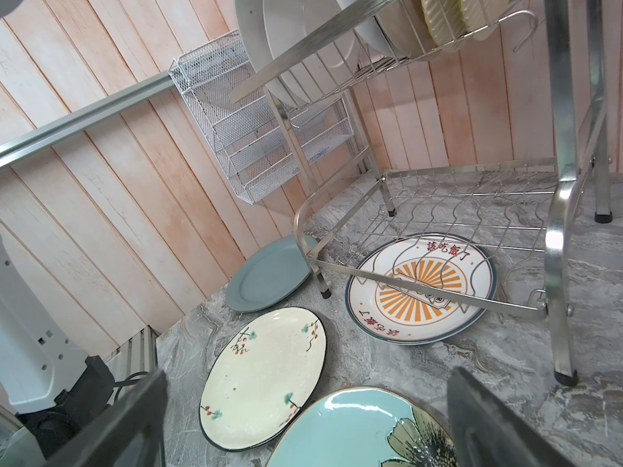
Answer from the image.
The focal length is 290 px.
Is the gripper going to be short of the pale blue plate @ (x=361, y=436) even after moving 22 centimetres in the direction it points? (Y/N)
Answer:
N
How much should the end effector move right or left, up or down, and forward or back to get to the painted flower @ (x=421, y=444)? A rough figure will do. Say it as you would aloud.
Answer:
ten centimetres right, nineteen centimetres down and nine centimetres forward
left/right distance from the fingertips to the pale blue plate @ (x=361, y=436)
A rough figure will do. Say it as you would aloud.
Answer:
five centimetres right
What is the remaining forward travel for the fingers to reach the white sunburst plate @ (x=438, y=260)? A rough figure will do. Say it as you would aloud.
Answer:
thirty-two centimetres
In the wrist camera's image, what's the vertical gap between the pale blue plate @ (x=361, y=436) and the gripper's pointing direction? A rough figure will do. Say it as you would aloud.
Answer:
twenty-two centimetres down
How far must the arm move sideways so the gripper is aligned with the white sunburst plate @ (x=438, y=260)? A rough figure will do. Say it as you would aloud.
Answer:
twenty centimetres right
